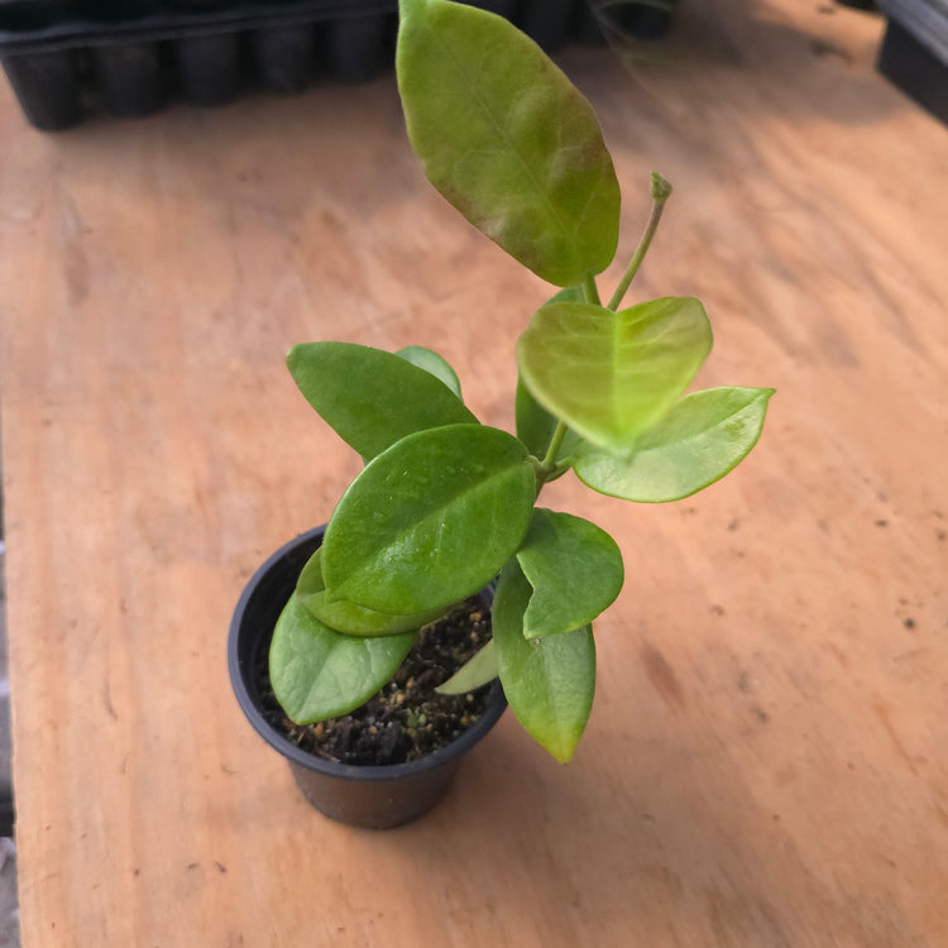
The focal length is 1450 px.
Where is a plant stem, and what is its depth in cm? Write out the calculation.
Pixel: (646, 238)
Edge pixels: (616, 309), (666, 181)
Apparent size = √((666 - 616)² + (309 - 181)²) = 137 px
Real size ≈ 3.1 cm
Depth = focal length · real size / apparent size = 1450 · 3.1 / 137 = 32.8 cm
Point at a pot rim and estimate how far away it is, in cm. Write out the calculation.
Pixel: (303, 755)
Edge pixels: (230, 628), (443, 765)
Apparent size = √((443 - 230)² + (765 - 628)²) = 253 px
Real size ≈ 7.1 cm
Depth = focal length · real size / apparent size = 1450 · 7.1 / 253 = 40.7 cm
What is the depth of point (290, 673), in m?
0.38
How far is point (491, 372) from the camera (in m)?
0.58
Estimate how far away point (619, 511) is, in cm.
54.2
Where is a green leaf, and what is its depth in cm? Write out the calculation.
Pixel: (429, 521)
Edge pixels: (330, 592), (525, 450)
Apparent size = √((525 - 330)² + (592 - 450)²) = 241 px
Real size ≈ 5.8 cm
Depth = focal length · real size / apparent size = 1450 · 5.8 / 241 = 34.9 cm
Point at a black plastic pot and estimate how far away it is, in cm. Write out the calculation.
Pixel: (316, 772)
Edge pixels: (243, 593), (417, 815)
Apparent size = √((417 - 243)² + (815 - 593)²) = 282 px
Real size ≈ 8.4 cm
Depth = focal length · real size / apparent size = 1450 · 8.4 / 282 = 43.2 cm
